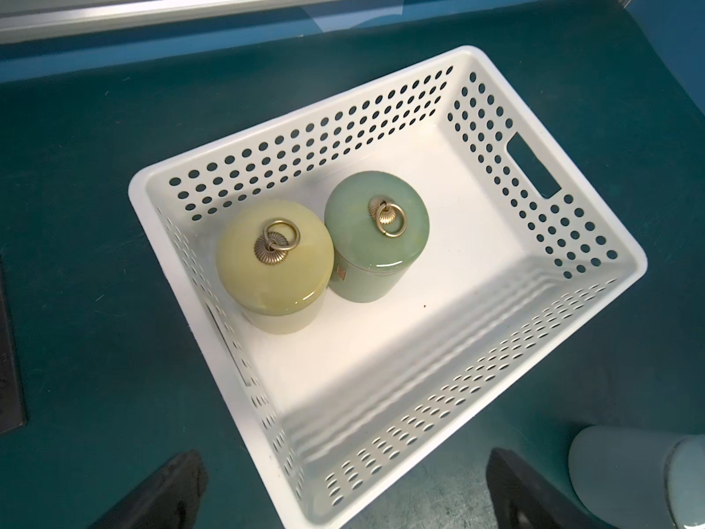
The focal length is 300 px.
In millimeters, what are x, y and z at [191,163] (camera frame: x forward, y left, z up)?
(221, 119, 69)

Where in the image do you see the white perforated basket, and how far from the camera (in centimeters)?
[410, 329], 28.3 centimeters

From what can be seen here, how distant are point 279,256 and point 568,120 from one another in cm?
43.9

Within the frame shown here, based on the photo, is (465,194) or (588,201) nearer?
(588,201)

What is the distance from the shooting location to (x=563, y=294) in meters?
0.297

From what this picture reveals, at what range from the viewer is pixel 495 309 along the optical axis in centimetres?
30.4

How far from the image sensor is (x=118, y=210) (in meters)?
0.280

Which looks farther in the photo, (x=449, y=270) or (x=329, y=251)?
(x=449, y=270)

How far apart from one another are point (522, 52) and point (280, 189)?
40.5 cm

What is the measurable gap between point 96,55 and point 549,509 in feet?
1.562

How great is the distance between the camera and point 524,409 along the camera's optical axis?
276mm

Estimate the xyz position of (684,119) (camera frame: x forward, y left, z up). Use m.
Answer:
(0.457, -0.484, 0.197)

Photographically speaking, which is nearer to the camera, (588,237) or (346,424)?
(346,424)

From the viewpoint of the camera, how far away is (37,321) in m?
0.238

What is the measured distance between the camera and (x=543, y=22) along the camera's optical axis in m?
0.475

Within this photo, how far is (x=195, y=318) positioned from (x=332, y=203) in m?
0.117

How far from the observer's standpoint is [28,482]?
0.201 m

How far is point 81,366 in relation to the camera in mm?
232
